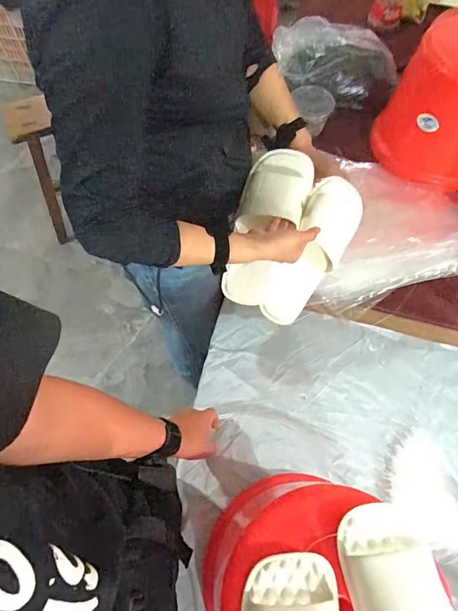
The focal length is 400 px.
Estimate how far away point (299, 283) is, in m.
0.70
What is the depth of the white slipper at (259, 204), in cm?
69.3
